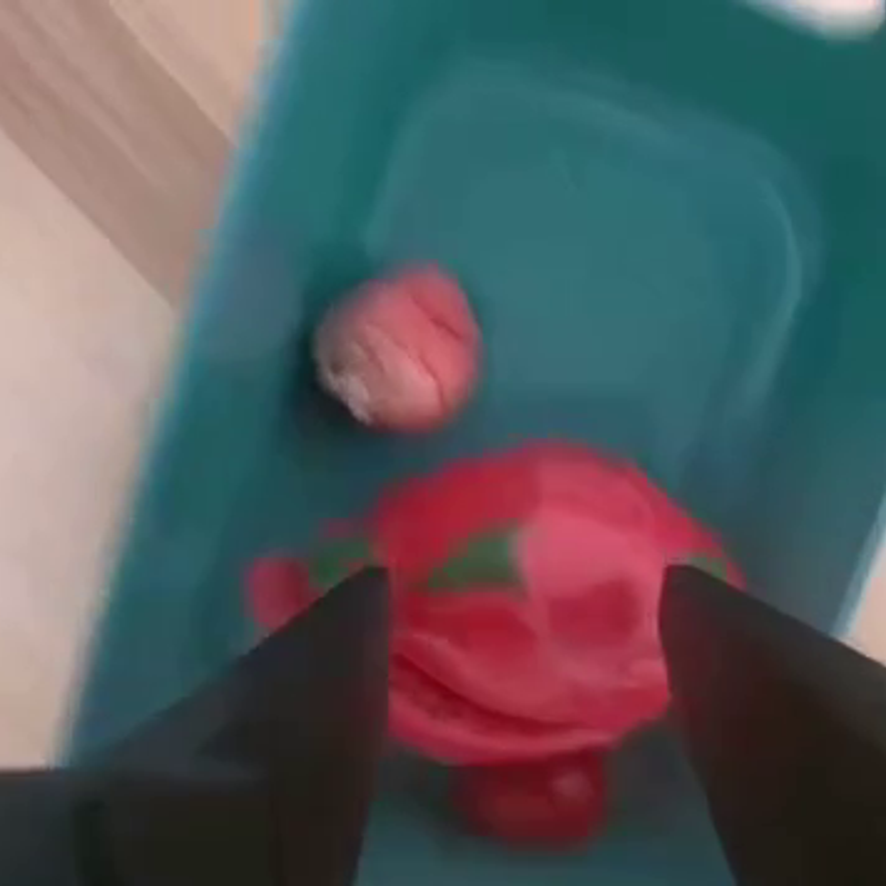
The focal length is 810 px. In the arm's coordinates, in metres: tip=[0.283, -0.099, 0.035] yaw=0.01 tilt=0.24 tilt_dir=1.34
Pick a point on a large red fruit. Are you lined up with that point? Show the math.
Large red fruit: at (531, 610)
Going straight down, the gripper lands at: (529, 573)
Error right in the picture ≈ 0.000 m
Error up in the picture ≈ -0.006 m
Picture right, in the arm's axes = (cos(yaw), sin(yaw)) = (cos(0.01), sin(0.01)) = (1.000, 0.010)
Picture up, in the arm's axes = (-sin(yaw), cos(yaw)) = (-0.010, 1.000)
Move = error right · picture right + error up · picture up = 0.000 · (1.000, 0.010) + (-0.006) · (-0.010, 1.000) = (0.000, -0.006) m
Target = tip + move = (0.283, -0.099) + (0.000, -0.006) = (0.283, -0.105) m
Length of the move = √(0.000² + (-0.006)²) = 0.006 m
Lined up (within 0.02 m)? 0.006 < 0.02, so yes
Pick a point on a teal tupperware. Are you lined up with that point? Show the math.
Teal tupperware: at (668, 225)
Going straight down, the gripper lands at: (529, 573)
Error right in the picture ≈ 0.032 m
Error up in the picture ≈ 0.055 m
Picture right, in the arm's axes = (cos(yaw), sin(yaw)) = (cos(0.01), sin(0.01)) = (1.000, 0.010)
Picture up, in the arm's axes = (-sin(yaw), cos(yaw)) = (-0.010, 1.000)
Move = error right · picture right + error up · picture up = 0.032 · (1.000, 0.010) + 0.055 · (-0.010, 1.000) = (0.031, 0.055) m
Target = tip + move = (0.283, -0.099) + (0.031, 0.055) = (0.314, -0.044) m
Length of the move = √(0.031² + 0.055²) = 0.063 m
Lined up (within 0.02 m)? 0.063 ≥ 0.02, so no
